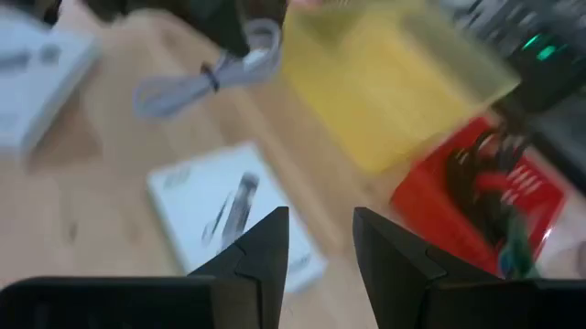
### Point column 234, row 167 is how far from point column 361, row 40? I need it in centimeters.
Just about 29.7 centimeters.

### Answer this for the image: point column 522, row 217 closer to the camera than point column 492, row 124?
yep

### What's the camera depth reading for point column 234, row 167? I need it in centimeters.
Estimated at 22.8 centimeters.

